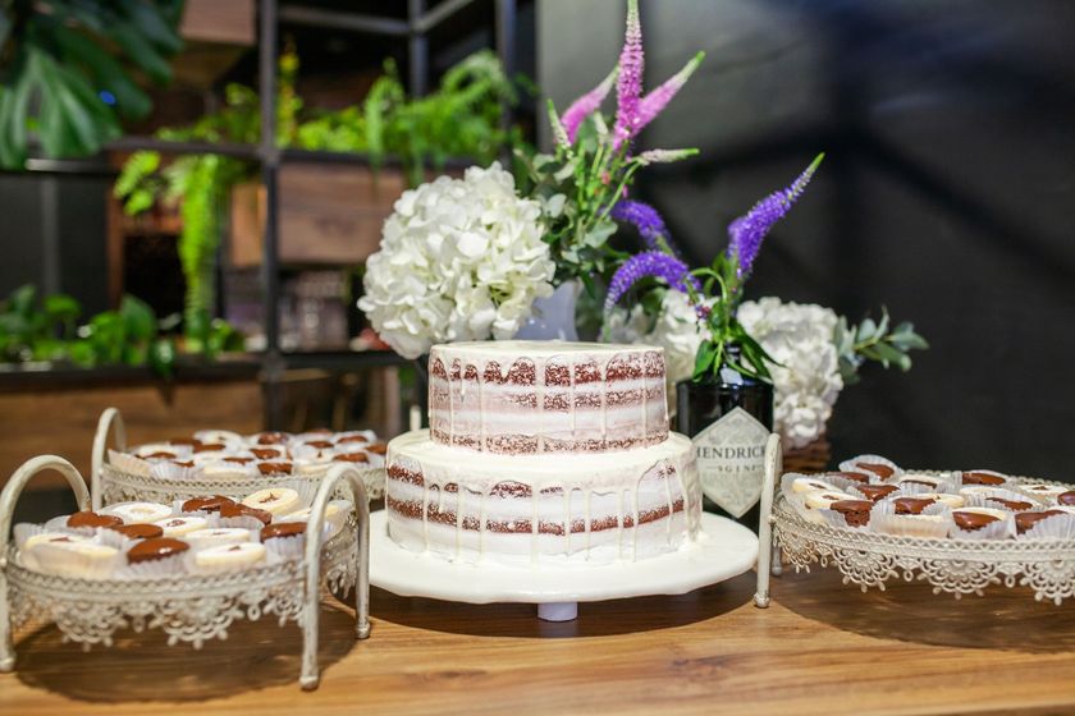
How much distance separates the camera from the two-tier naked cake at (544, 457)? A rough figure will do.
About 4ft.
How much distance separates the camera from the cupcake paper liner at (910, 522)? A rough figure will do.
About 4ft.
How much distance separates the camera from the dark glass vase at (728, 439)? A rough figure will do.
About 5ft.
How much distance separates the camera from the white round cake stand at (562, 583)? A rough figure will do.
About 4ft.
